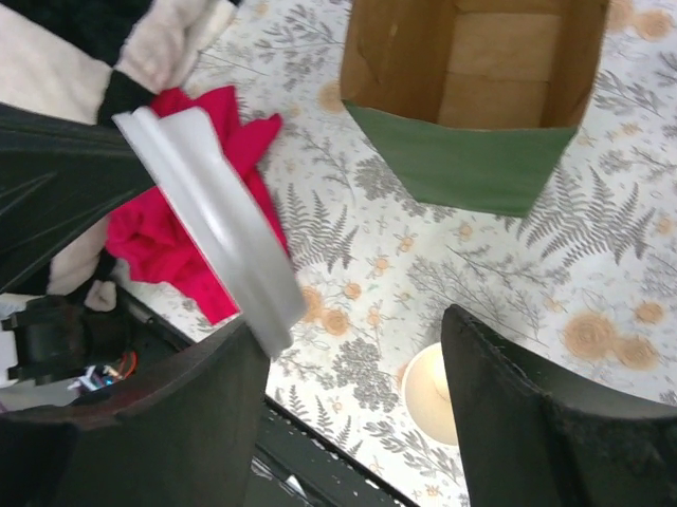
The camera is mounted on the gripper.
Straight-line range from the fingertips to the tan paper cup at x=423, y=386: twenty-six centimetres.
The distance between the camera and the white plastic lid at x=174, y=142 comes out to eleven centimetres.
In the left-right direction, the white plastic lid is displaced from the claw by four centimetres left.
